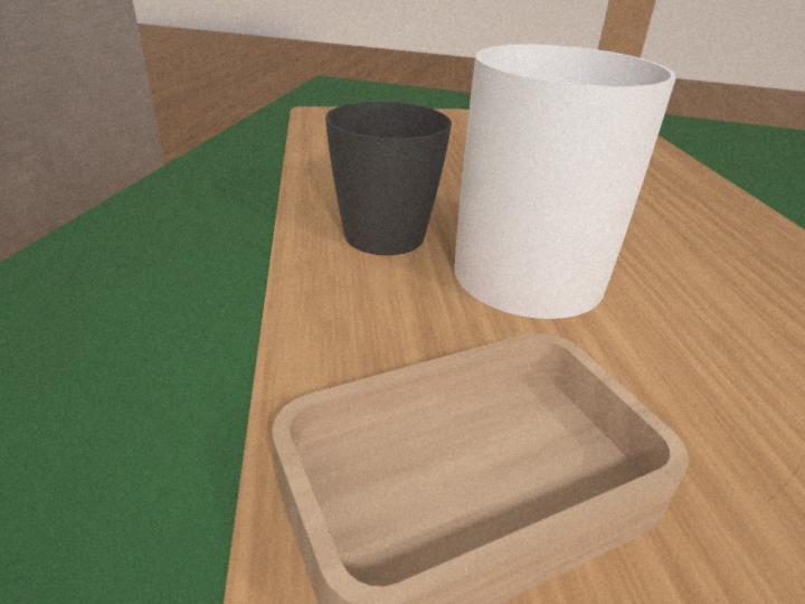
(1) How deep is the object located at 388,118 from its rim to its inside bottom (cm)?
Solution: 6 centimetres
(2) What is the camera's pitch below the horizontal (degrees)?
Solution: 34°
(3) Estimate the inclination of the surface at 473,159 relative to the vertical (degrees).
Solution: 0°
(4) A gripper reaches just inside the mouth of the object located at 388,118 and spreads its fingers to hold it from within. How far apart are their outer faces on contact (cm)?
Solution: 6 centimetres
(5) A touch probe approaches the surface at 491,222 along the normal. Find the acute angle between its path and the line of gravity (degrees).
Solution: 89°
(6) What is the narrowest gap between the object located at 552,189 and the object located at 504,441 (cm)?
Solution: 4 centimetres
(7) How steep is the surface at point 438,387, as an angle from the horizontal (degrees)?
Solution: 90°
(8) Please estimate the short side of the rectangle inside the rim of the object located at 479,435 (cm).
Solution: 7 centimetres
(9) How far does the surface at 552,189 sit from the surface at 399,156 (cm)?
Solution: 8 centimetres
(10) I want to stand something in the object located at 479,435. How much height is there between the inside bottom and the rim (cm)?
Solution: 2 centimetres
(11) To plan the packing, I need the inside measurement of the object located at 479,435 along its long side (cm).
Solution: 11 centimetres
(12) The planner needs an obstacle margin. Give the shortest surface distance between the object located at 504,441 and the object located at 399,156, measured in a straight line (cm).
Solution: 11 centimetres
